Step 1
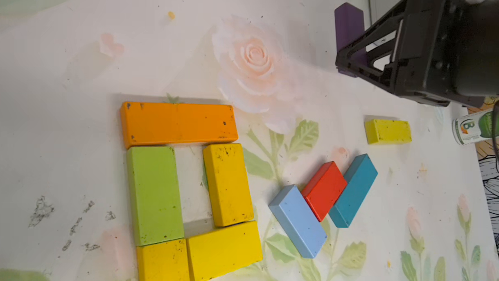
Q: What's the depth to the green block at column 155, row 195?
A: 18.2 centimeters
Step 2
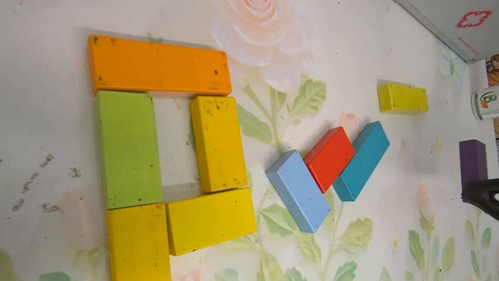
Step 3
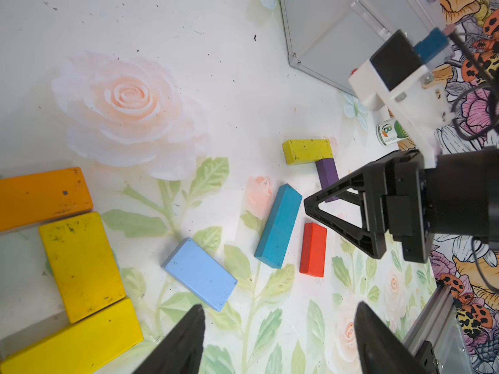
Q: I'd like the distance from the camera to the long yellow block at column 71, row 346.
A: 13.4 centimeters
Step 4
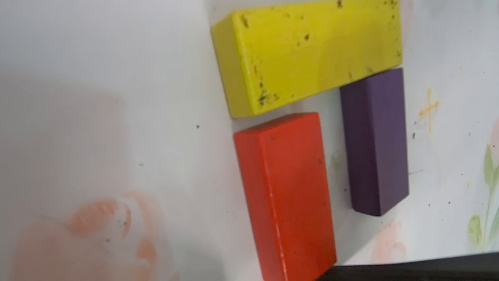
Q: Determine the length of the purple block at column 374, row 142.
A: 6.0 centimeters
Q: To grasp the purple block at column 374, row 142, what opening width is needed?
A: 3.1 centimeters
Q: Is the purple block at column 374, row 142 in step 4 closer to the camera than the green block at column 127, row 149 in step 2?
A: Yep
